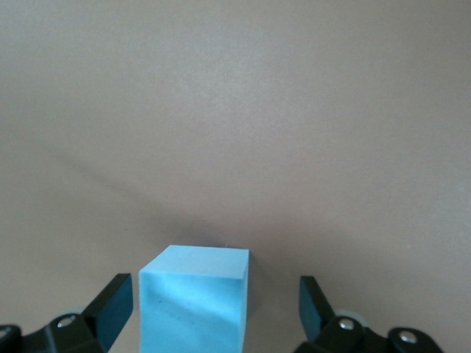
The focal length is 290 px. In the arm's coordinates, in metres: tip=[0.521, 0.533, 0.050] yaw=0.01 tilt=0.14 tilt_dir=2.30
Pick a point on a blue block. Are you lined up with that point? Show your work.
Blue block: at (193, 286)
Going straight down, the gripper lands at: (218, 281)
Error right in the picture ≈ -0.013 m
Error up in the picture ≈ 0.000 m
Picture right, in the arm's axes = (cos(yaw), sin(yaw)) = (cos(0.01), sin(0.01)) = (1.000, 0.010)
Picture up, in the arm's axes = (-sin(yaw), cos(yaw)) = (-0.010, 1.000)
Move = error right * picture right + error up * picture up = -0.013 * (1.000, 0.010) + 0.000 * (-0.010, 1.000) = (-0.013, 0.000) m
Target = tip + move = (0.521, 0.533) + (-0.013, 0.000) = (0.508, 0.533) m
Length of the move = sqrt((-0.013)^2 + 0.000^2) = 0.013 m
Lined up (within 0.02 m)? 0.013 < 0.02, so yes
